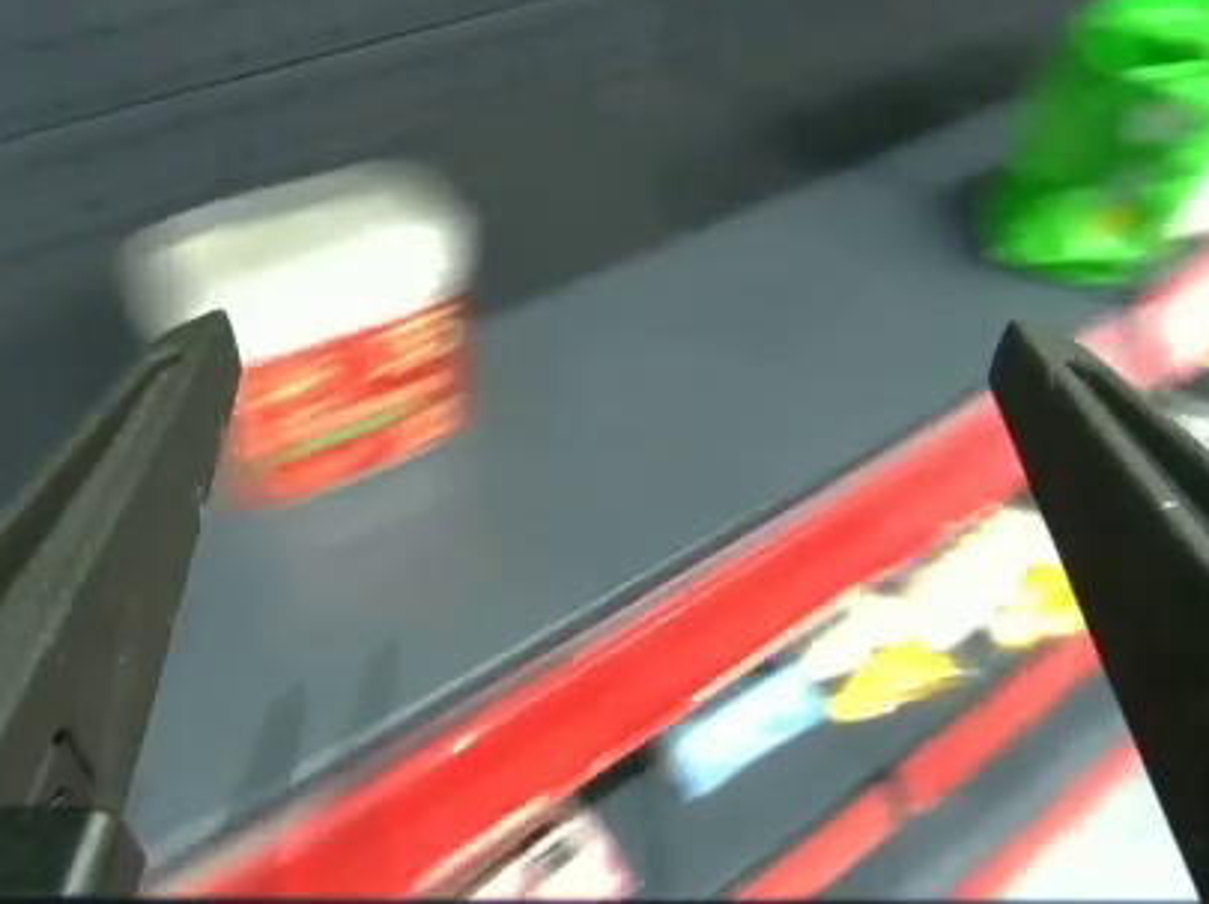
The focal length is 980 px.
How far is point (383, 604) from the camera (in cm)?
31.4
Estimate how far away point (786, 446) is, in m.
0.355
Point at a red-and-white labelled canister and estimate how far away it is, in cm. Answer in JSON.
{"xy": [326, 258], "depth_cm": 30.7}
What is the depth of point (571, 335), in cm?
40.6
